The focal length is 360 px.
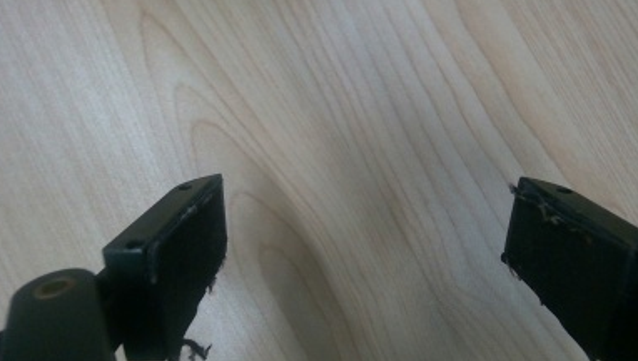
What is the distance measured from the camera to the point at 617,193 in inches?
5.57

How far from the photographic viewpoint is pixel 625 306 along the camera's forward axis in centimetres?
6.3

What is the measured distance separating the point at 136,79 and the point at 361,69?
84mm

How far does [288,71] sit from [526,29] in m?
0.100

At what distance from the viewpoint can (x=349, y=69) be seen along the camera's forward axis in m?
0.140

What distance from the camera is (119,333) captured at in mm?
67

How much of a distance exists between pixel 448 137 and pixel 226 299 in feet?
0.333

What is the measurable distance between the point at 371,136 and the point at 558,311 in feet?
0.268

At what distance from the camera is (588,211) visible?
0.074 meters

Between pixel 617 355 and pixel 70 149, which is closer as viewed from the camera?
pixel 617 355

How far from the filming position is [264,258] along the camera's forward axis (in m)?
0.130

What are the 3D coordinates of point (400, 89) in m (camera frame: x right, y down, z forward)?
(0.032, -0.035, 0.140)

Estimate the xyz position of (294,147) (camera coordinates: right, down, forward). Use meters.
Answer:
(-0.009, -0.012, 0.135)

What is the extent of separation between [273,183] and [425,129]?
0.061 metres

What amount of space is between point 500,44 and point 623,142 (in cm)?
6.5

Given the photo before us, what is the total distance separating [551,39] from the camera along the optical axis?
147 millimetres

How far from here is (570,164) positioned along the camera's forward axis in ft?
0.464

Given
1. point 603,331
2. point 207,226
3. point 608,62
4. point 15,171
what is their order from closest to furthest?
point 603,331 → point 207,226 → point 15,171 → point 608,62

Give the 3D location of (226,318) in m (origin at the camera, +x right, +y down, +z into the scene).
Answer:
(-0.032, 0.048, 0.127)

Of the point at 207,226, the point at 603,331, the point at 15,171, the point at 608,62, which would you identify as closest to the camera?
the point at 603,331

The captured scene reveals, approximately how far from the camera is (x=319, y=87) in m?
0.138

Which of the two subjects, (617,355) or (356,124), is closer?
(617,355)

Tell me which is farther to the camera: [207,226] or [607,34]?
[607,34]
